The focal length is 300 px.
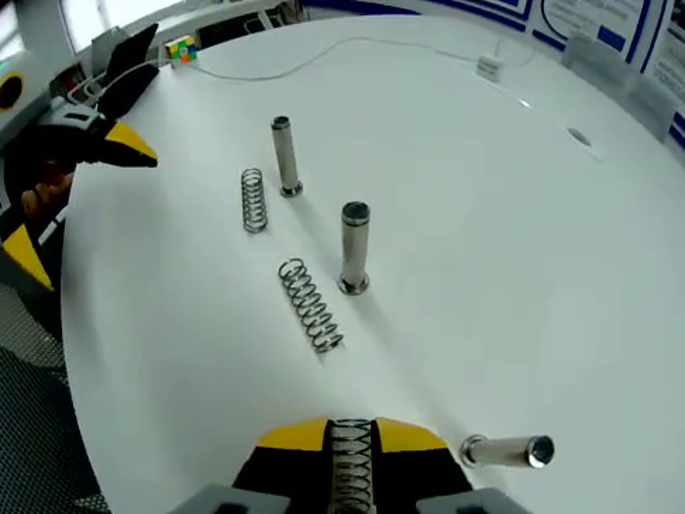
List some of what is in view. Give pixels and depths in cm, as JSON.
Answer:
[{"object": "spring", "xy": [351, 471], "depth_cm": 10.9}]

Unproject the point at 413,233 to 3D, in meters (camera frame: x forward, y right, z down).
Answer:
(0.185, 0.045, -0.016)

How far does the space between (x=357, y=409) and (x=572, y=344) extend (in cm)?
13.8

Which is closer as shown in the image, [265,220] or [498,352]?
[498,352]

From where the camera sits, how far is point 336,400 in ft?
0.423

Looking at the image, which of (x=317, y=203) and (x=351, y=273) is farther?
(x=317, y=203)

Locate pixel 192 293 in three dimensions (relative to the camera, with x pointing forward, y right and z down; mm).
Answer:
(162, -90, 20)

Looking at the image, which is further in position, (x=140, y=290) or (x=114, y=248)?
(x=114, y=248)

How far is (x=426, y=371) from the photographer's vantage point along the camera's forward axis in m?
0.136

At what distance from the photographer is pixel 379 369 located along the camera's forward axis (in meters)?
0.137

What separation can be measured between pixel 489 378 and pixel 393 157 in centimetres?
17.7

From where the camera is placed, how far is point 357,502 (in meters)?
0.100

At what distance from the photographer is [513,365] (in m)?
0.134

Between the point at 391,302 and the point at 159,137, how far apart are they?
0.308 metres

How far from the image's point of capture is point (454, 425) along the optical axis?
0.119 m

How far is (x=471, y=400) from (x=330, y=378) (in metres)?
0.072

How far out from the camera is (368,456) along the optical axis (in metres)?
0.113

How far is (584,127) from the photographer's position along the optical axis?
0.316 m
